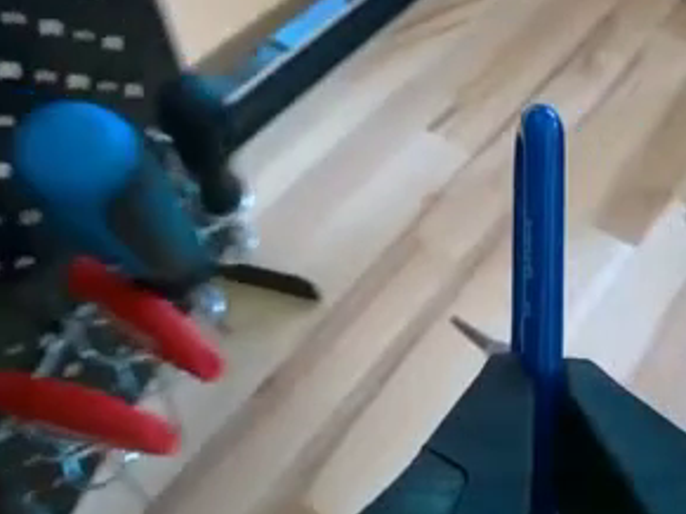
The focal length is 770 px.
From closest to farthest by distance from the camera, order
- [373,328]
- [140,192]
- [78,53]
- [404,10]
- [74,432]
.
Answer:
[140,192] < [74,432] < [78,53] < [373,328] < [404,10]

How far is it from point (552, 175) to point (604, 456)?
0.116ft

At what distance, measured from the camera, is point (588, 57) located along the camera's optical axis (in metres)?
0.590

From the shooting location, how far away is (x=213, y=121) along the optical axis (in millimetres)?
306

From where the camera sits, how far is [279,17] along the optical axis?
658 millimetres

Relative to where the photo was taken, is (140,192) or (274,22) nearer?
(140,192)

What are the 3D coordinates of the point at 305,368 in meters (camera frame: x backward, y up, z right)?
(-0.444, -0.064, -0.020)

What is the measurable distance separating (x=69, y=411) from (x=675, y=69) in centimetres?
50.5

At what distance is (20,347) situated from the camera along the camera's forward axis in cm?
32.5

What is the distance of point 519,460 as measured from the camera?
71 mm

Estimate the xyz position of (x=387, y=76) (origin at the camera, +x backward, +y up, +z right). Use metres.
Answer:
(-0.596, 0.140, 0.036)

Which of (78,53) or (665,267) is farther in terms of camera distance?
(665,267)

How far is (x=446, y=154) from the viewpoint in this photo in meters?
0.539

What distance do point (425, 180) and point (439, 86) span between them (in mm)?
101

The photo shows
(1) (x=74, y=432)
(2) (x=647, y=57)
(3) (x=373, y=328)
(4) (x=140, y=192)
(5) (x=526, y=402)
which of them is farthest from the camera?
(2) (x=647, y=57)

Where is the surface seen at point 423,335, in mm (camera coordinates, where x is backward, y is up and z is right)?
(-449, -47, 48)

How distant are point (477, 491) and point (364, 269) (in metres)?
0.418

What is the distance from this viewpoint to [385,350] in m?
0.446

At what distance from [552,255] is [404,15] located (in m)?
0.590

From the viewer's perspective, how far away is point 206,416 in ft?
1.418

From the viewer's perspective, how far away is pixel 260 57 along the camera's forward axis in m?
0.615

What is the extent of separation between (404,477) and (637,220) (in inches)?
18.06

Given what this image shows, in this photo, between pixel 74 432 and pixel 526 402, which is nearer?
pixel 526 402
